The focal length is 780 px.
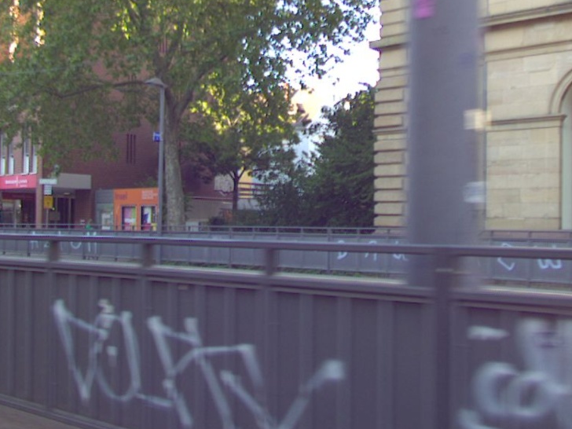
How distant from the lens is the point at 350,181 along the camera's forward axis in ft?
89.1

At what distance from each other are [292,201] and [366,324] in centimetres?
2053

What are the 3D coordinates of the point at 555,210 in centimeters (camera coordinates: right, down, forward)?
(639, -10, 1871)

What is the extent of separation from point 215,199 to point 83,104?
63.8ft

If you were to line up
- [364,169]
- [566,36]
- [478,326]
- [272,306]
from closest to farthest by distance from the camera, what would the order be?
[478,326] < [272,306] < [566,36] < [364,169]

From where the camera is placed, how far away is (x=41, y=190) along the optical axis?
39281mm

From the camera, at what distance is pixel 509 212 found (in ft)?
63.8

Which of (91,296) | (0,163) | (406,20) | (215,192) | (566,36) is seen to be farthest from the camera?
(215,192)

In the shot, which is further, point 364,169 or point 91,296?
point 364,169

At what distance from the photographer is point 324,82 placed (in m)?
28.5

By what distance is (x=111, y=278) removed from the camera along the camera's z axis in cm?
1714

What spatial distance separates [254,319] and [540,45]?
37.7ft

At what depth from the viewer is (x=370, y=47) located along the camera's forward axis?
22.2 meters

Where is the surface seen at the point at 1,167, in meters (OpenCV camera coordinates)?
(-15.65, -2.47, 42.69)

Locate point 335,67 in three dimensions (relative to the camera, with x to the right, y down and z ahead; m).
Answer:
(1.64, -4.81, 26.53)

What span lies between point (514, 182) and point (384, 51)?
5.41 meters

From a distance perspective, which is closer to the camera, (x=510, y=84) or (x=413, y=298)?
(x=413, y=298)

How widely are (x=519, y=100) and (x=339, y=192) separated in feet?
28.2

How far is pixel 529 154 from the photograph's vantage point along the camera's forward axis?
19.1 metres

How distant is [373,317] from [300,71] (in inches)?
744

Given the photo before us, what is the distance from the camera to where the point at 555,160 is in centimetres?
1870

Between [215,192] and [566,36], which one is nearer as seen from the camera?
[566,36]

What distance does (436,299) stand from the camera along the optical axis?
12.0 metres
